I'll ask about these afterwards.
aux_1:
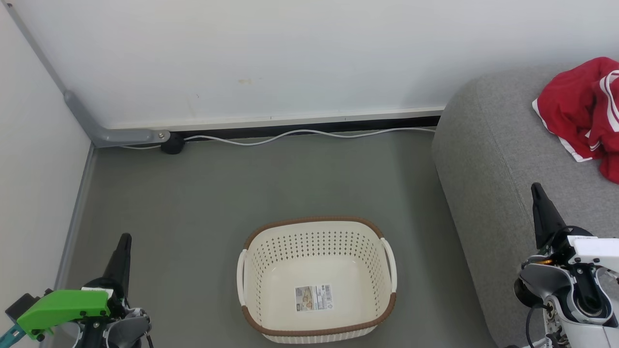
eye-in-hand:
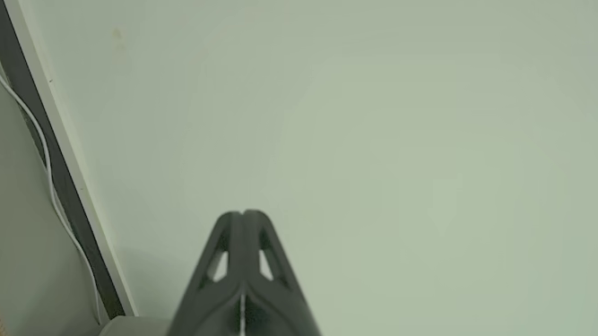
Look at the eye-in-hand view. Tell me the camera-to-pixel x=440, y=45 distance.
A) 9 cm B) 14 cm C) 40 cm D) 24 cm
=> C)
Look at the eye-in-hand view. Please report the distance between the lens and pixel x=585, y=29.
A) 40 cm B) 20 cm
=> A)
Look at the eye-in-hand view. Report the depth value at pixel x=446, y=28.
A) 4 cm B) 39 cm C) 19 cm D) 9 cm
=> B)
